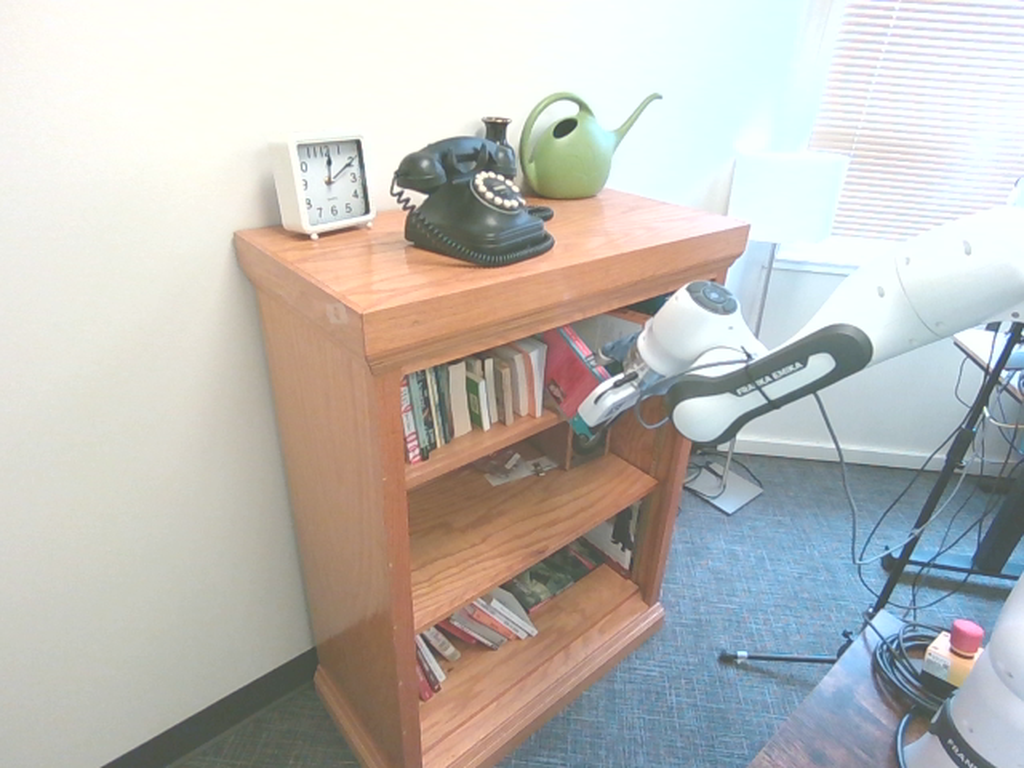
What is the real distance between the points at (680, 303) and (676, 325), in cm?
3.0
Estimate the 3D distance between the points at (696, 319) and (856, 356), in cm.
20.1
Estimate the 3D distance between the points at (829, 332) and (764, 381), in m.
0.088
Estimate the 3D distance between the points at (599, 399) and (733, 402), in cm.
20.6
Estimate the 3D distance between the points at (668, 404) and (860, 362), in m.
0.230
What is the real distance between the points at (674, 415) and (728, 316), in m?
0.143
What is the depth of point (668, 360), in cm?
88.1
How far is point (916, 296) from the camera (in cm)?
64.7
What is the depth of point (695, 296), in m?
0.822
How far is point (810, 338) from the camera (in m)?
0.689
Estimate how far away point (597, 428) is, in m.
1.071
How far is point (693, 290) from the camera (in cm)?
83.0
